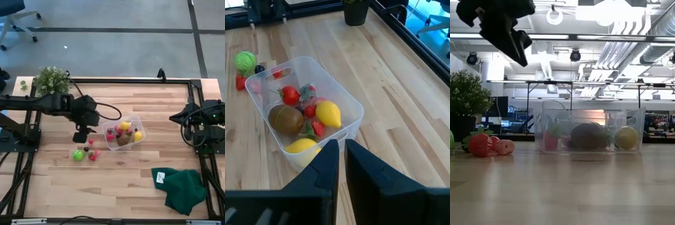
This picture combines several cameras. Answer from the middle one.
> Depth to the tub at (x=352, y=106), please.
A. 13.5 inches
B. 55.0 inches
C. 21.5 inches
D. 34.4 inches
A.
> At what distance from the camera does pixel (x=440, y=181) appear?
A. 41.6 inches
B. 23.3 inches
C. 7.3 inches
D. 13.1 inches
D.
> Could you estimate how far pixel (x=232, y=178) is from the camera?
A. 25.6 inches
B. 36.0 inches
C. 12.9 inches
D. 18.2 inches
C.
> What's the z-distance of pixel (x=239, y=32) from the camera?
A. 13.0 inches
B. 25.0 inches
B.
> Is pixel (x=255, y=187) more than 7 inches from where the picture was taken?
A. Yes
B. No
A.
